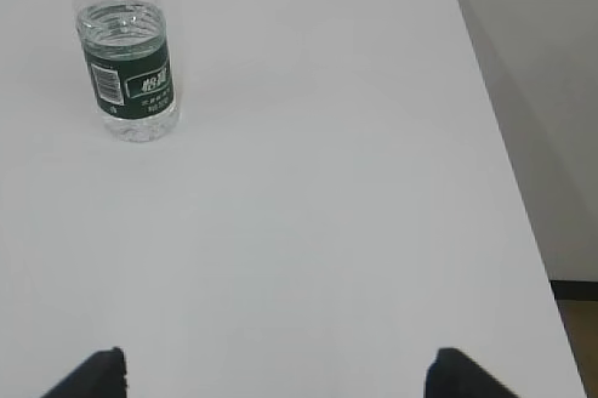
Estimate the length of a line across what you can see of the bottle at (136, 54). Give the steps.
True size ≈ 5.9 cm
Endpoints: (85, 63), (169, 49)
Size in the image = sqrt((169 - 85)^2 + (63 - 49)^2) = 85 px
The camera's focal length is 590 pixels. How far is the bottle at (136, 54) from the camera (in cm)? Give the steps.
Depth = focal length * true size / size in the image = 590 * 5.9 / 85 = 41.0 cm
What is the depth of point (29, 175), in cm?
42.2
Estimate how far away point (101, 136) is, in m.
0.45
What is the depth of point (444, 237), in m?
0.42
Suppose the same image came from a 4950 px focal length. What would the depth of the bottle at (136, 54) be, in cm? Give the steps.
Depth = focal length * true size / size in the image = 4950 * 5.9 / 85 = 343.6 cm
